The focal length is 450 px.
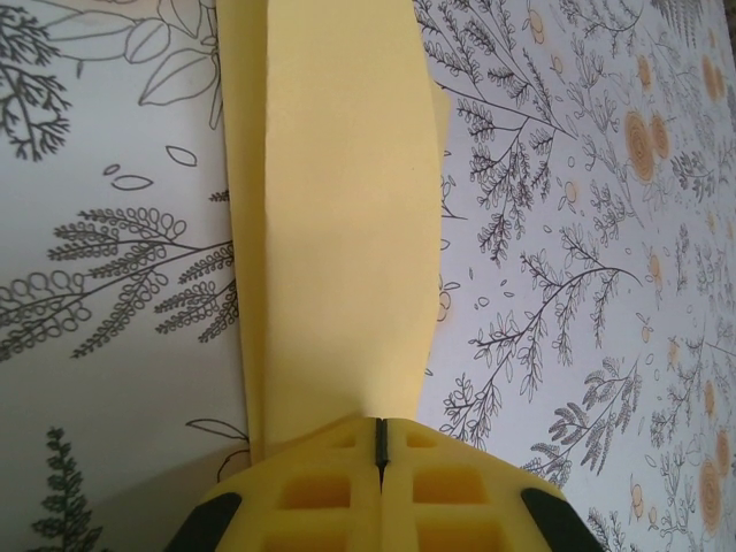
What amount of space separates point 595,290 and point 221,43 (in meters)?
0.166

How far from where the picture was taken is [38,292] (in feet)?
0.212

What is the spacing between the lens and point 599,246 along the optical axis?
0.634 feet

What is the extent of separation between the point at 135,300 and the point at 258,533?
41 mm

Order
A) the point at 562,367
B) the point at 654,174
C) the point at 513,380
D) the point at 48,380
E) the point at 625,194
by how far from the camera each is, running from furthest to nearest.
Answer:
the point at 654,174
the point at 625,194
the point at 562,367
the point at 513,380
the point at 48,380

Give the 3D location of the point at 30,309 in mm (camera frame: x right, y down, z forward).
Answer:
(-49, 5, 64)

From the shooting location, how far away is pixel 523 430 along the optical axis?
14.1 cm

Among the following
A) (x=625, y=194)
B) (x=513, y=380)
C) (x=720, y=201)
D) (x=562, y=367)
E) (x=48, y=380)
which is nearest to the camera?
(x=48, y=380)

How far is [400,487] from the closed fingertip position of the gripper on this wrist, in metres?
0.030

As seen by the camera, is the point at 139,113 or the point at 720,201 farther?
the point at 720,201

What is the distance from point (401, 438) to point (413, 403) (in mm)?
24

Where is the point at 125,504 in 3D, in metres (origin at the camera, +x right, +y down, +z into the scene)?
(-0.038, 0.035, 0.069)

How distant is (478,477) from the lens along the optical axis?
0.068m

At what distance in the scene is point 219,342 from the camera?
81mm

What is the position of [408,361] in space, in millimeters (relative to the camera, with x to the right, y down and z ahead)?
(8, 19, 102)

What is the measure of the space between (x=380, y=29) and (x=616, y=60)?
0.198 metres

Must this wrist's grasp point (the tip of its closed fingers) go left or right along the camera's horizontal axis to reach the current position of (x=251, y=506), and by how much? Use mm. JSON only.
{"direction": "left", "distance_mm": 18}

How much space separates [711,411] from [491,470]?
28.7cm

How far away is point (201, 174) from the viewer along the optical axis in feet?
0.271

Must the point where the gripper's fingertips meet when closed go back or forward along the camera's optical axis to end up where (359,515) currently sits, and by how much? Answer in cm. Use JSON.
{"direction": "back", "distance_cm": 3.6}

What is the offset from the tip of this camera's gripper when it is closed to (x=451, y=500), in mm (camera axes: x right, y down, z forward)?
(11, 2, -22)

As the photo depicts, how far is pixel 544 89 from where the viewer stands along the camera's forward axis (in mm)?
176

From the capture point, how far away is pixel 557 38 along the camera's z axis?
0.621 ft

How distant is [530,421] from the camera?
5.66 inches

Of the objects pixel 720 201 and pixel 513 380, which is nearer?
pixel 513 380

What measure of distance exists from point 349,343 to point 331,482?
2.8cm

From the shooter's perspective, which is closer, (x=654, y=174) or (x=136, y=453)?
(x=136, y=453)
